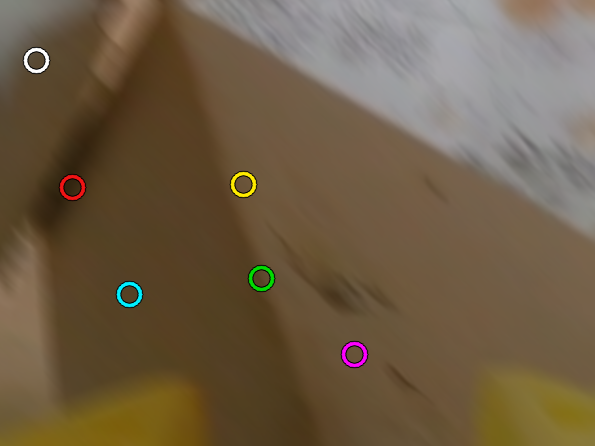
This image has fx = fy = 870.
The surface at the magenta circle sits 131 millimeters from the camera.
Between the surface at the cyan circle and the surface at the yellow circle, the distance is 30 millimeters.
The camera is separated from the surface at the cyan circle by 161 millimeters.
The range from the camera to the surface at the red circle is 197 millimeters.
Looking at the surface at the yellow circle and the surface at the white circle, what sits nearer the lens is the surface at the yellow circle.
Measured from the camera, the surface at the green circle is 131 millimeters away.
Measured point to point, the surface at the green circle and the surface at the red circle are 82 millimeters apart.
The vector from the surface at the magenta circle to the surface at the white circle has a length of 130 millimeters.
